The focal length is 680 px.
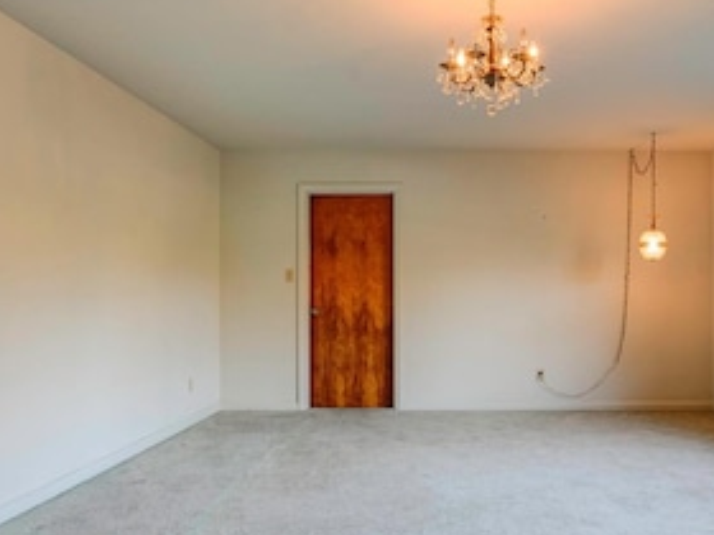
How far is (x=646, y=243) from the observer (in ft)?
18.6

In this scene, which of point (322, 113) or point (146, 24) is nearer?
point (146, 24)

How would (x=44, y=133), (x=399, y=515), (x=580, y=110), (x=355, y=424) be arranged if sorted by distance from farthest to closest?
(x=355, y=424), (x=580, y=110), (x=44, y=133), (x=399, y=515)

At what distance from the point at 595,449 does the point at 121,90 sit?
4.03 meters

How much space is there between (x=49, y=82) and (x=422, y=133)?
9.25ft

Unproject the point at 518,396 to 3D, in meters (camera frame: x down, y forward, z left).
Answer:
(1.23, 6.26, -1.56)

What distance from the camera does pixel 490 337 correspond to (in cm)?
634

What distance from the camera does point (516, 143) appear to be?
606cm

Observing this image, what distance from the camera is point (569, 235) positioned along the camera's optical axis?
6256 millimetres

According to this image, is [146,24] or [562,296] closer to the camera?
[146,24]

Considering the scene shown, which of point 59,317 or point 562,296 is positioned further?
point 562,296

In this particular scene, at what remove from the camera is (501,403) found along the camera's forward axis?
6.30 metres

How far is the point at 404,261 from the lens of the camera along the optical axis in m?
6.45

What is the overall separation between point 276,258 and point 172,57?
2.74m

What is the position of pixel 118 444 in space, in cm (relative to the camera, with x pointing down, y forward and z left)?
(117, 471, 151)

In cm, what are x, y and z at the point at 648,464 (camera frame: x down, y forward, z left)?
(128, 411, -190)

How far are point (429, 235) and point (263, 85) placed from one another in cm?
238

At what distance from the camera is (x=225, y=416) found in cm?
631

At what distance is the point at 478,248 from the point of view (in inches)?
251

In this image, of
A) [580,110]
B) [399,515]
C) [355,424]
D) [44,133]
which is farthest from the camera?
[355,424]

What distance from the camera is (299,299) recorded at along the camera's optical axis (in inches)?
260

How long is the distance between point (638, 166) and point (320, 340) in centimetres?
346

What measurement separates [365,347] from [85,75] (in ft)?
10.9
